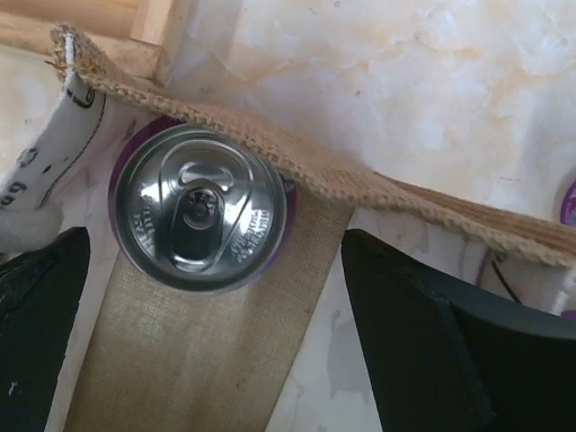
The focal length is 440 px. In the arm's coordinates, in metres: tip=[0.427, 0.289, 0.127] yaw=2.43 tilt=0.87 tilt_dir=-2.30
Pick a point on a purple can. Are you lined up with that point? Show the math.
Purple can: pixel (203, 211)
Spot straight below the gripper: (216, 236)
Offset right in the picture ≈ -0.004 m
Offset up in the picture ≈ 0.010 m
Picture right, in the arm's axes = (cos(yaw), sin(yaw)) = (cos(2.43), sin(2.43)) = (-0.757, 0.653)
Picture up, in the arm's axes = (-sin(yaw), cos(yaw)) = (-0.653, -0.757)
Move = offset right × picture right + offset up × picture up = -0.004 × (-0.757, 0.653) + 0.010 × (-0.653, -0.757) = (-0.004, -0.010) m
New position = tip + move = (0.427, 0.289) + (-0.004, -0.010) = (0.423, 0.279) m
Length of the move = √((-0.004)² + (-0.010)²) = 0.011 m
Lined up (within 0.02 m)? 0.011 < 0.02, so yes
